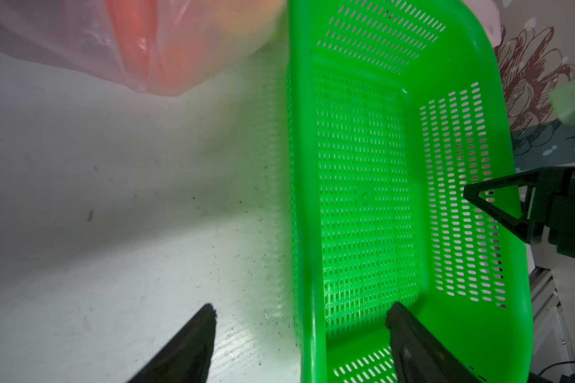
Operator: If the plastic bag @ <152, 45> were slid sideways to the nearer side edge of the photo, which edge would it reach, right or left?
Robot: left
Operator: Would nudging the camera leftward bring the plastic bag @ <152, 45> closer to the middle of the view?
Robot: yes
